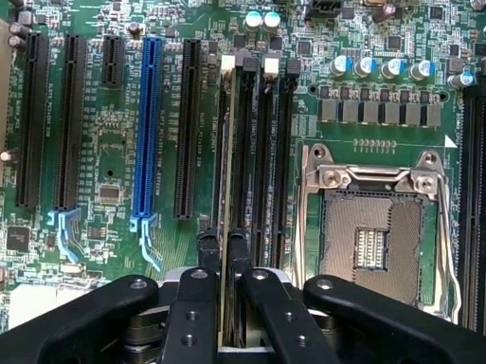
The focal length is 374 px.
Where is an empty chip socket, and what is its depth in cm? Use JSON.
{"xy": [372, 241], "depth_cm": 18.7}
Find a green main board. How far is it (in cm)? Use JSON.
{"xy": [101, 154], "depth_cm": 19.7}
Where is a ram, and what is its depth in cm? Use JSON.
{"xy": [225, 184], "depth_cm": 18.3}
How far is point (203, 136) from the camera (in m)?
0.194
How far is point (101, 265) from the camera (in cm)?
19.5
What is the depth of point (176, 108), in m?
0.195
